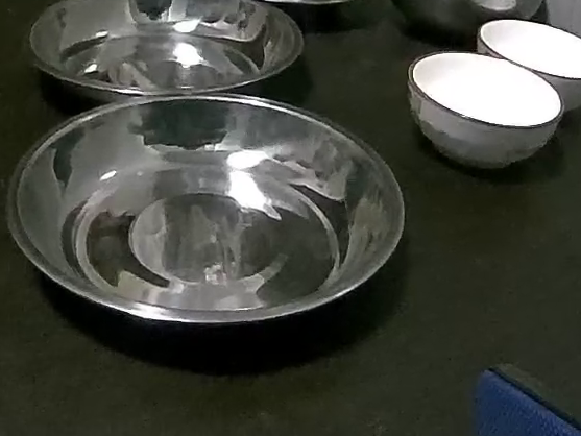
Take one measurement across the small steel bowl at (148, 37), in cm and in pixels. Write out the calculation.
Actual size ≈ 15.7 cm
Opposite edges: (30, 50), (299, 29)
Size in pixels = √((299 - 30)² + (50 - 29)²) = 270 px
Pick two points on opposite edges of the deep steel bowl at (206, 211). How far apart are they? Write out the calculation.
Actual size ≈ 15.3 cm
Opposite edges: (8, 210), (403, 210)
Size in pixels = 403 - 8 = 395 px
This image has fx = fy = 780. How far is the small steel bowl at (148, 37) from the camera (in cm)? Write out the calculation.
Distance = focal length × actual size / size in pixels = 780 × 15.7 / 270 = 45.4 cm
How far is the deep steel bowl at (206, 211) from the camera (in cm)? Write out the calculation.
Distance = focal length × actual size / size in pixels = 780 × 15.3 / 395 = 30.2 cm
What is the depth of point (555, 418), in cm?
10.5
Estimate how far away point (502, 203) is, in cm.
36.0
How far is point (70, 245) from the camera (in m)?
0.301
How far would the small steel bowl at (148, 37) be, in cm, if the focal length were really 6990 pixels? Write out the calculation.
Distance = focal length × actual size / size in pixels = 6990 × 15.7 / 270 = 406.5 cm
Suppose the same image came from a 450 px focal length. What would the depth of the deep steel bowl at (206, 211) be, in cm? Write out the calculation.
Distance = focal length × actual size / size in pixels = 450 × 15.3 / 395 = 17.4 cm
